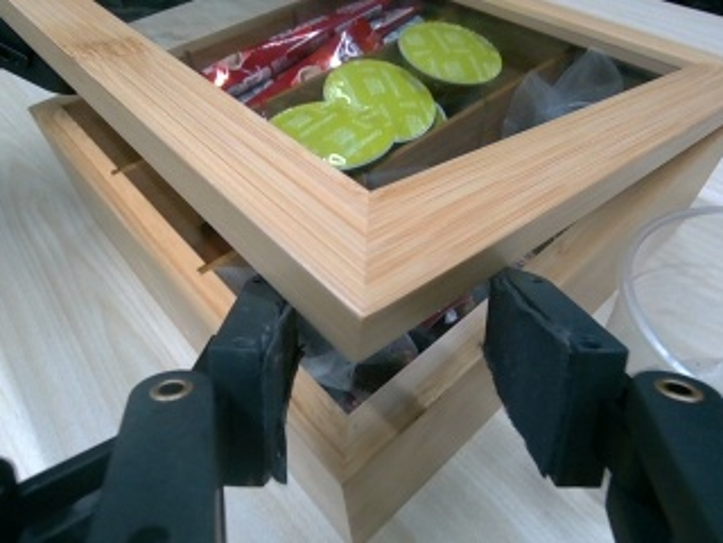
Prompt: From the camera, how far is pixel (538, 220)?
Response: 98 millimetres

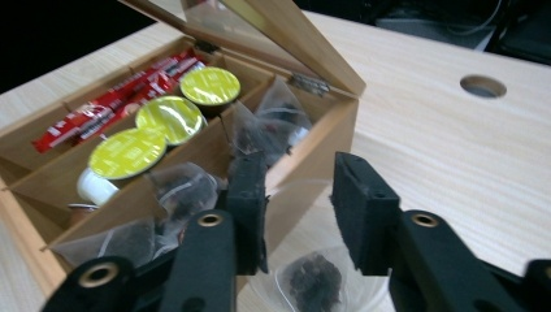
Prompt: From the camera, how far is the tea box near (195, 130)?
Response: 235 millimetres

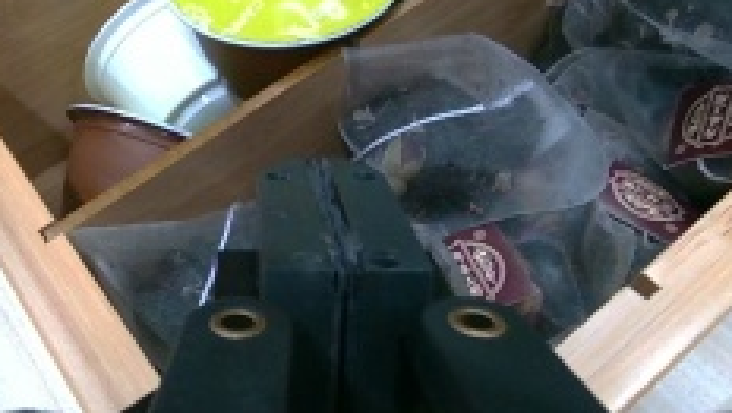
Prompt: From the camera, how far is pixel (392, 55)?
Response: 141 millimetres

